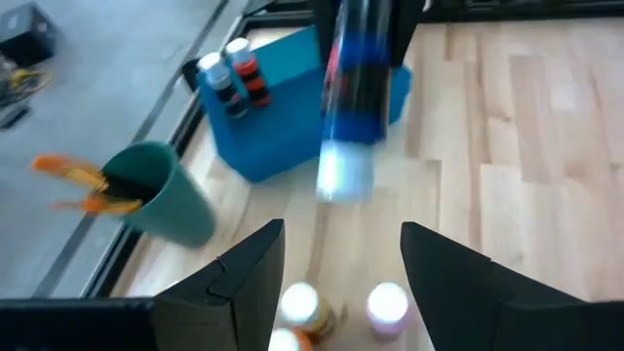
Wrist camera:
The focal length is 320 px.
- How much more forward travel do the fingers need to be level with the blue bottle seen at [353, 97] in meters? Number only.
= 0.034
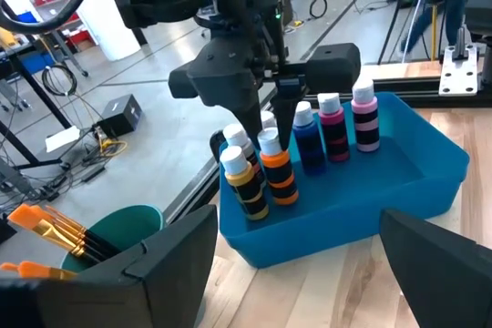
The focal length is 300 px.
- How much more forward travel do the fingers need to be level with the yellow bottle seen at [243, 179] in meters? Number only.
= 0.217
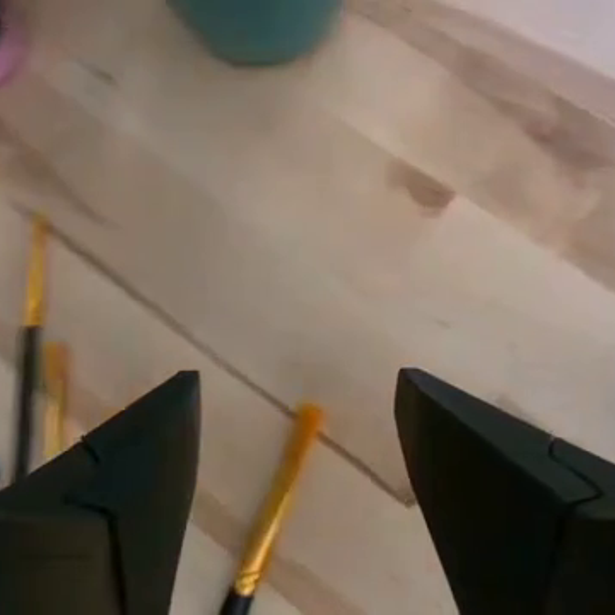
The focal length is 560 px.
- How much more forward travel do the fingers need to be level with the orange-ferruled brush seen at [275, 503] in meters? Number only.
= 0.040
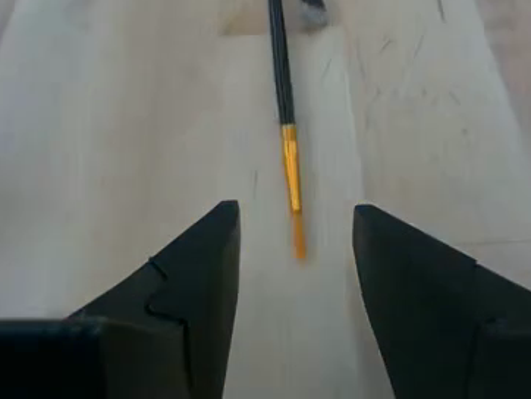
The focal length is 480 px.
- How much more forward travel do the fingers need to be level with the gold ferrule seen at [286, 150] in meters? Number only.
= 0.033
